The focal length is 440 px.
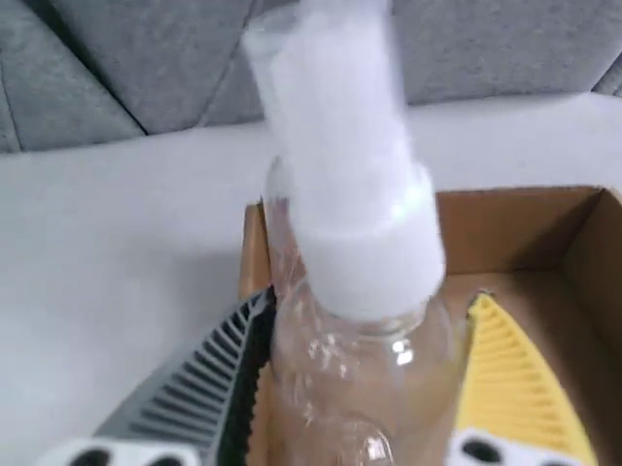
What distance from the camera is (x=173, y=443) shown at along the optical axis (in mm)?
77

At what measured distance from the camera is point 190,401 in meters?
0.085

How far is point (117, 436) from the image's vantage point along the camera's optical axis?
0.076 meters

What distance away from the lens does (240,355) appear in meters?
0.095

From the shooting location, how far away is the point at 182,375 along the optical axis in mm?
89

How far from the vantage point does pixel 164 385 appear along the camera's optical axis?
0.087 m

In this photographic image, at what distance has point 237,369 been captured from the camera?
92mm

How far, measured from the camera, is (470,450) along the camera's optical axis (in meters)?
0.069

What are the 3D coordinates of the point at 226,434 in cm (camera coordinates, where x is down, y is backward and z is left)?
(3.8, -8.2, 1.4)

